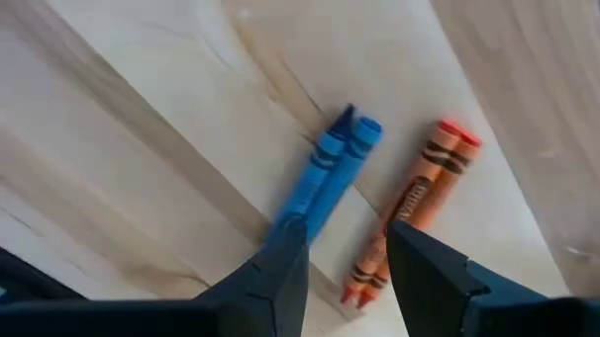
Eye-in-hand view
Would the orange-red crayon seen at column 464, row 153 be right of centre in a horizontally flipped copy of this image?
no
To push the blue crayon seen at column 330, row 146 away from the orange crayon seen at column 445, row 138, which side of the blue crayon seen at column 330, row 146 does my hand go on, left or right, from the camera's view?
right
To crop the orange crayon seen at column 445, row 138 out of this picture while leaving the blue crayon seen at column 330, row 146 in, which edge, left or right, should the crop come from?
right
